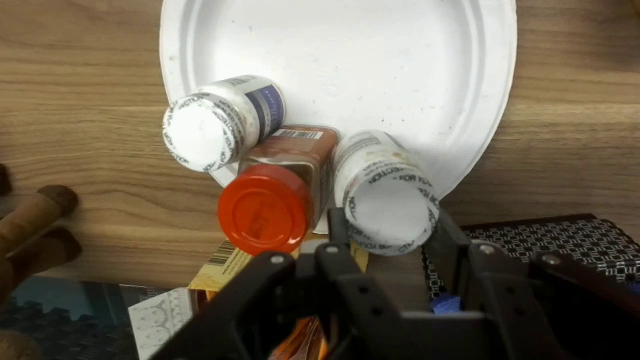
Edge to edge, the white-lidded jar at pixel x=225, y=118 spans 4.0 cm.
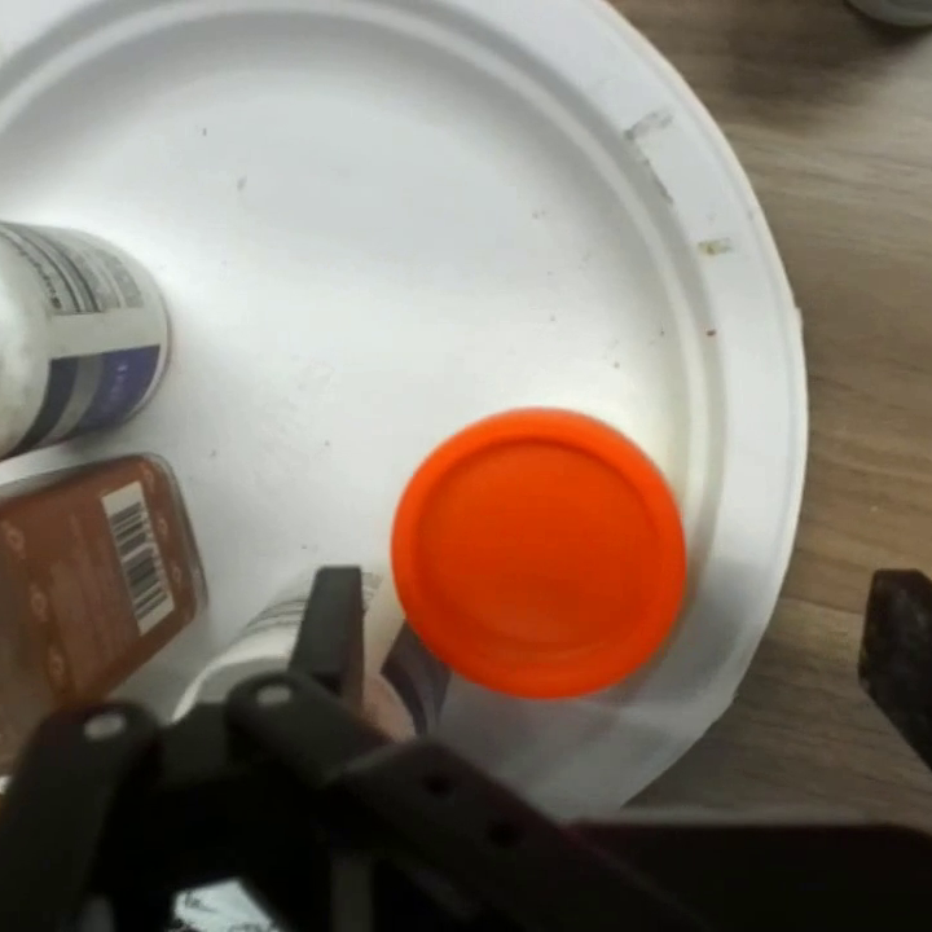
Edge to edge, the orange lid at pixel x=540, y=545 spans 5.0 cm.
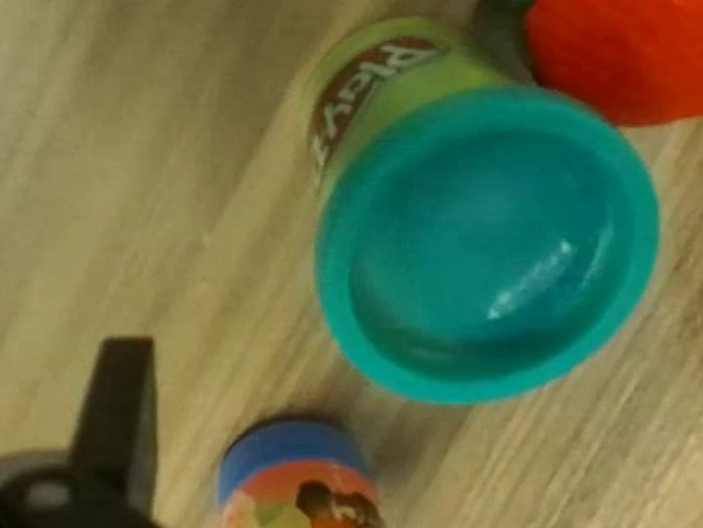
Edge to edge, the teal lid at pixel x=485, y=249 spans 5.0 cm.
